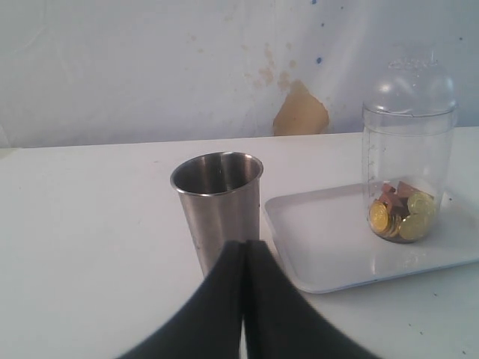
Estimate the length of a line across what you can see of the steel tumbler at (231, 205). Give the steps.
Physical size ≈ 7.1 cm
Edge pixels: (186, 221), (259, 196)
Size in the image = sqrt((259 - 186)^2 + (221 - 196)^2) = 77 px
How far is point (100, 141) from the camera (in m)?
0.756
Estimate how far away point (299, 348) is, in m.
0.062
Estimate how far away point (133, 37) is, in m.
0.658
